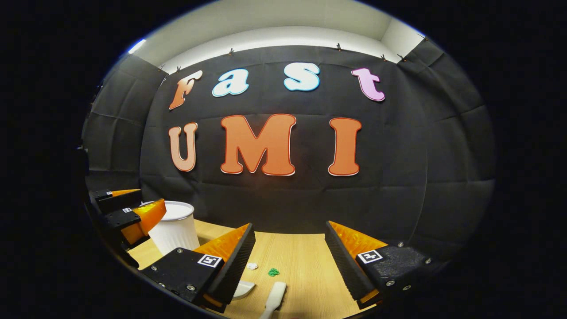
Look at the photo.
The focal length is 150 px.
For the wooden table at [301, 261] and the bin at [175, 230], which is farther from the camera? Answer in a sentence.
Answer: Of the wooden table at [301, 261] and the bin at [175, 230], the more remote from the camera is the wooden table.
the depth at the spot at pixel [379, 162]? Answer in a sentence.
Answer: The picture puts the spot at pixel [379, 162] at a depth of 647 millimetres.
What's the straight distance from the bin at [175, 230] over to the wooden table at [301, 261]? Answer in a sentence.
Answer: The direct distance between the bin at [175, 230] and the wooden table at [301, 261] works out to 459 millimetres.
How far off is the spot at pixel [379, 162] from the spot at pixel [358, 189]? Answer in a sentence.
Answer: A string stretched from the spot at pixel [358, 189] to the spot at pixel [379, 162] would measure 203 millimetres.
